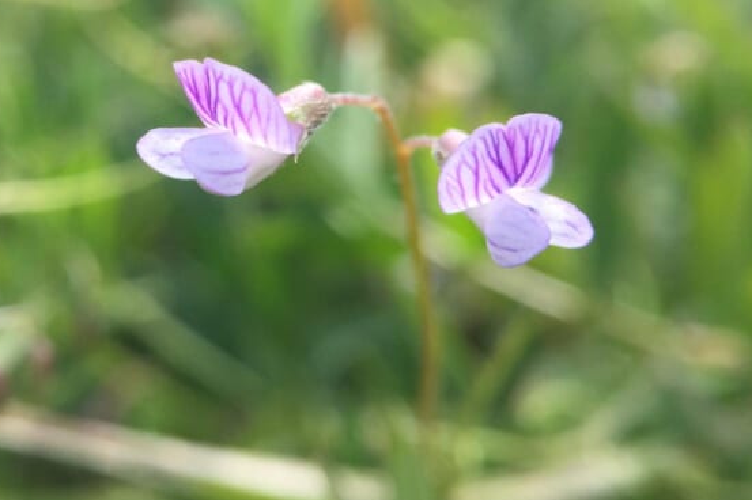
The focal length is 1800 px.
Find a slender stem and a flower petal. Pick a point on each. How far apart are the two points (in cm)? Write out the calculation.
Slender stem: pixel (411, 241), depth ~ 11.8 cm
Flower petal: pixel (238, 105), depth ~ 10.6 cm
Gap across the image ~ 1.4 cm
Depth gap = 11.8 - 10.6 = 1.2 cm
Distance = sqrt(gap across the image**2 + depth gap**2) = sqrt(1.4**2 + 1.2**2) = 1.8 cm
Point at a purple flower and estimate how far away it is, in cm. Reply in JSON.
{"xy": [233, 128], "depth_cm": 10.9}
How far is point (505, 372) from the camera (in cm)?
17.5
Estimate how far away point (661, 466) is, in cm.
16.7
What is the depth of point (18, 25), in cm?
21.9
